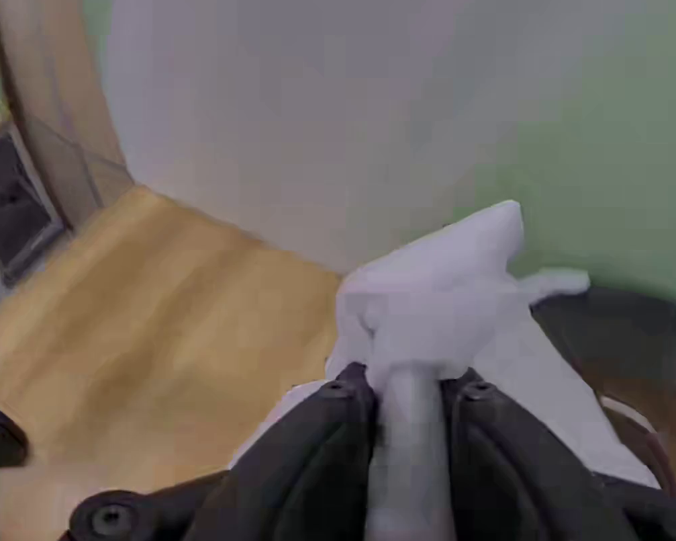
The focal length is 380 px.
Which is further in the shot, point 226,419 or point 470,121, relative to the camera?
point 226,419

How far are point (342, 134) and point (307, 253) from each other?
0.230 metres

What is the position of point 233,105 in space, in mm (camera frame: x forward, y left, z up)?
(474, 147, 215)

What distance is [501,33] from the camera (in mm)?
247

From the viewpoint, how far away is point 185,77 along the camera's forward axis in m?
0.492

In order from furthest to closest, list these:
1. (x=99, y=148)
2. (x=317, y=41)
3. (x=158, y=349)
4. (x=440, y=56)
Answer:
(x=99, y=148) → (x=158, y=349) → (x=317, y=41) → (x=440, y=56)

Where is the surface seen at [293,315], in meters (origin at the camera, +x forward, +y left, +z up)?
(0.538, 0.064, -0.064)

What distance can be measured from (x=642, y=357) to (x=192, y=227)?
731 mm

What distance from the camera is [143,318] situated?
554mm

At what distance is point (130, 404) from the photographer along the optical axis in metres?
0.458

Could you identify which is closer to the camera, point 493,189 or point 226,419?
point 493,189

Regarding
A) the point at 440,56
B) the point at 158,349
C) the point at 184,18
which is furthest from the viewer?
the point at 158,349

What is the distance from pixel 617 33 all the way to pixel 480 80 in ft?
0.415

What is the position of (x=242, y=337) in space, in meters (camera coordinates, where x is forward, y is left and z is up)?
(0.521, 0.133, -0.094)

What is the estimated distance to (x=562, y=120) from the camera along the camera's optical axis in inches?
10.46

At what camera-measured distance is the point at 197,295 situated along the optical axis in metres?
0.579

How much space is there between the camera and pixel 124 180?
862 millimetres

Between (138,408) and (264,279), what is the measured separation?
0.267 meters

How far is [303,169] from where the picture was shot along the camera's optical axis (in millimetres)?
479

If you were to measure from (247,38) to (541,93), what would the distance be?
0.334 metres

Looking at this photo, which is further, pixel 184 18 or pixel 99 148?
pixel 99 148

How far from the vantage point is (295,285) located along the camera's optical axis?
1.891 ft

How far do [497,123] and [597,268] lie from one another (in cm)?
19.0
